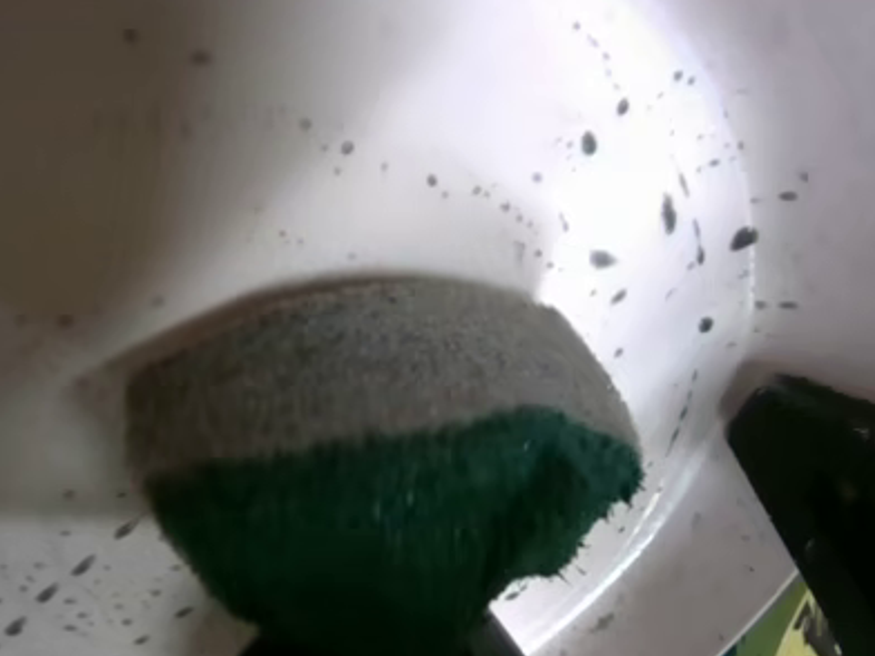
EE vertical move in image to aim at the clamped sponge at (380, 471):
up
